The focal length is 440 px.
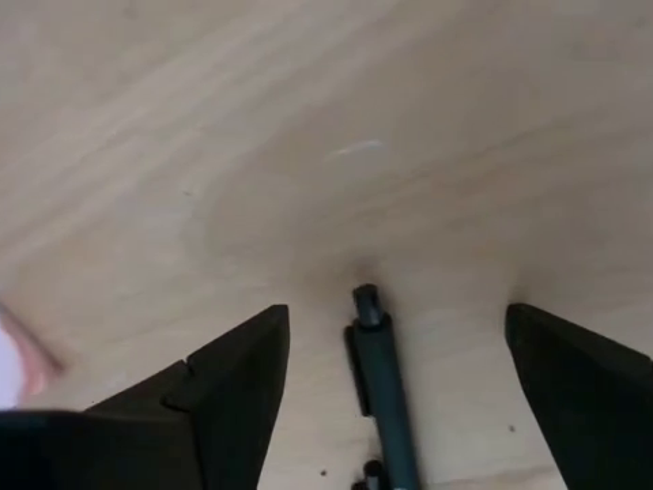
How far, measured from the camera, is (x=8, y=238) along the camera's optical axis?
0.393 feet

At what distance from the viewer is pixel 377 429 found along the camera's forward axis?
122mm

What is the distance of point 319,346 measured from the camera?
116 millimetres

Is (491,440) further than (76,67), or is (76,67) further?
(491,440)

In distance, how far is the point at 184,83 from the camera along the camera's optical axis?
92 mm

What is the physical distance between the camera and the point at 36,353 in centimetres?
13.9

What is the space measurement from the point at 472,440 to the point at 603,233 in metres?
0.07

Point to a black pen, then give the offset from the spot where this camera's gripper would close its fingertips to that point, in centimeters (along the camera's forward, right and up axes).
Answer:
(380,374), offset (0.3, -0.4, -1.4)

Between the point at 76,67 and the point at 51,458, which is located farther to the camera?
the point at 76,67

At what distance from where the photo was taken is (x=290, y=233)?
0.10 meters

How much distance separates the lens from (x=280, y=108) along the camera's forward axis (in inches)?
3.54

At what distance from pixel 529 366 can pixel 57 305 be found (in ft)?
0.41

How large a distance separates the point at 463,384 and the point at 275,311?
53 mm

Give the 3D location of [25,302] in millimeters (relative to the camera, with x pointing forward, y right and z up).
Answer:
(129, -85, -16)

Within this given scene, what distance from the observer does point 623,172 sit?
82mm

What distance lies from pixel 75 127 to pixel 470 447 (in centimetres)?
13.0

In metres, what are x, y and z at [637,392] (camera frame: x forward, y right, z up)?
(0.061, 0.046, -0.022)

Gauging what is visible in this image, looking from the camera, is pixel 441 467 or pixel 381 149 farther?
pixel 441 467
